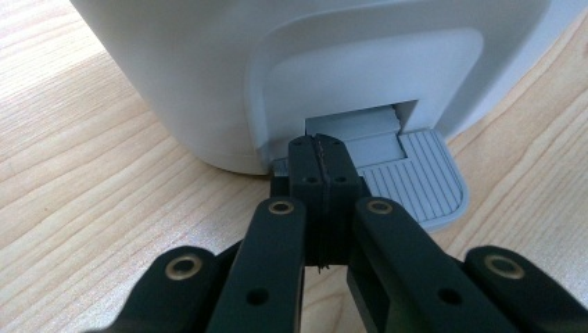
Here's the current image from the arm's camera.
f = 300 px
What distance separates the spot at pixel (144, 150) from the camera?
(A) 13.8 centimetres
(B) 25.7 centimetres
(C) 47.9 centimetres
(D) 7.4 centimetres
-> A
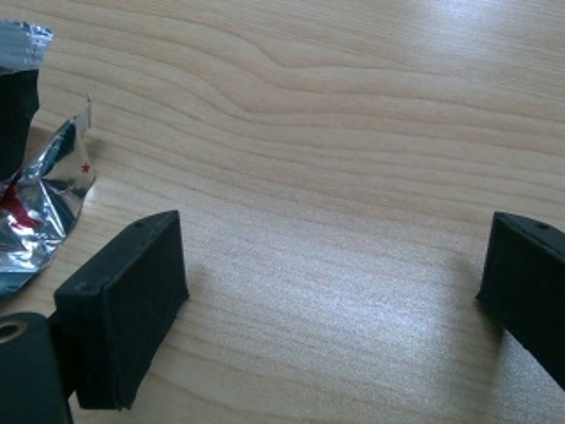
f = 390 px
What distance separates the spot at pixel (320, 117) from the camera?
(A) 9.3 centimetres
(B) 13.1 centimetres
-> B
